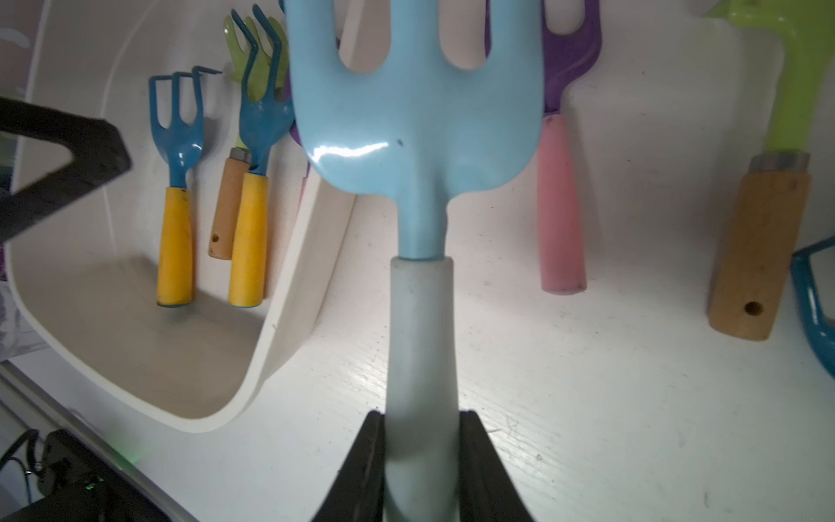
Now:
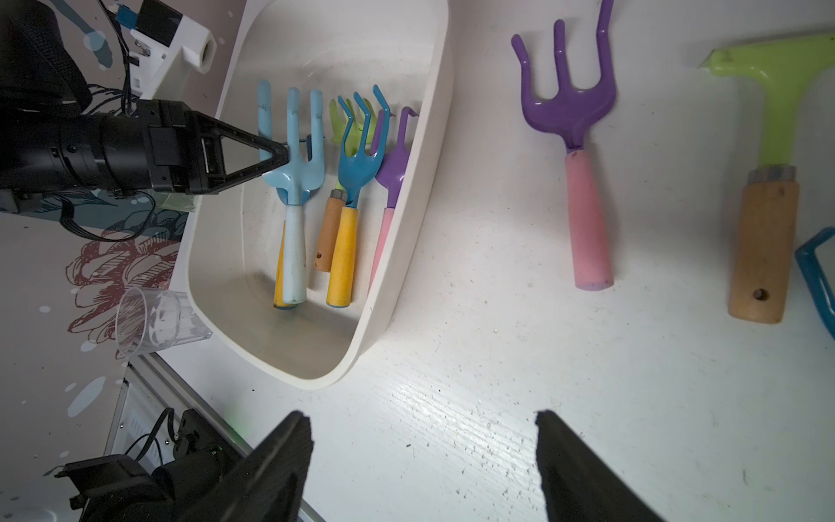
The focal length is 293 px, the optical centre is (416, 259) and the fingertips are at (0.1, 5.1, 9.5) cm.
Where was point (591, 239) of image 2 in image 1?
[562, 232]
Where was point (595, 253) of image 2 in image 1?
[566, 250]
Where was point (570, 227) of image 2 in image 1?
[538, 215]
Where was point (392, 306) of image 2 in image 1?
[317, 306]
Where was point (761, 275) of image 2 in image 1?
[756, 285]
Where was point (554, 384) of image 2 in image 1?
[510, 400]
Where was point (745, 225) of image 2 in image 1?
[743, 223]
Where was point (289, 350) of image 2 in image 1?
[177, 369]
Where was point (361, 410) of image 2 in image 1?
[281, 431]
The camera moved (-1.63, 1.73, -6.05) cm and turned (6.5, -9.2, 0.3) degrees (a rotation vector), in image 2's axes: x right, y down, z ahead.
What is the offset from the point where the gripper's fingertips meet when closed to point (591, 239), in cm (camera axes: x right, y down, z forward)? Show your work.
Match in image 1: (562, 232)
Lens distortion: small
Corrected for the turn = (562, 232) rotated by (-6.5, 9.2, -0.3) degrees = (626, 263)
Disparity in x = 626 − 591 = 35 px
Pixels from centre = 626 − 416 = 210 px
Depth = (focal length × move right − pixels from centre × move ahead) / disparity = (293 × (-1.63) − 210 × (-6.05)) / 35 = (-477.59 − (-1270.5)) / 35 = 792.91 / 35 = 22.7 cm
Right of the camera = (x − centre x) × depth / focal length = (591 − 416) × 22.7 / 293 = 13.6 cm
Down from the camera = (y − centre y) × depth / focal length = (239 − 259) × 22.7 / 293 = -1.5 cm
From the fingertips = (right, down, depth) − fingertips = (13.6, -1.5, 22.7) − (0.1, 5.1, 9.5) = (13.5, -6.6, 13.2) cm
Between the fingers? no
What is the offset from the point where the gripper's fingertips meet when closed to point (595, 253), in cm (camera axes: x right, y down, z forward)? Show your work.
Match in image 1: (566, 250)
Lens distortion: small
Corrected for the turn = (566, 250) rotated by (-6.5, 9.2, -0.3) degrees = (632, 283)
Disparity in x = 632 − 595 = 37 px
Pixels from centre = 632 − 416 = 216 px
Depth = (focal length × move right − pixels from centre × move ahead) / disparity = (293 × (-1.63) − 216 × (-6.05)) / 37 = (-477.59 − (-1306.8)) / 37 = 829.21 / 37 = 22.4 cm
Right of the camera = (x − centre x) × depth / focal length = (595 − 416) × 22.4 / 293 = 13.7 cm
Down from the camera = (y − centre y) × depth / focal length = (253 − 259) × 22.4 / 293 = -0.5 cm
From the fingertips = (right, down, depth) − fingertips = (13.7, -0.5, 22.4) − (0.1, 5.1, 9.5) = (13.6, -5.6, 12.9) cm
Between the fingers? no
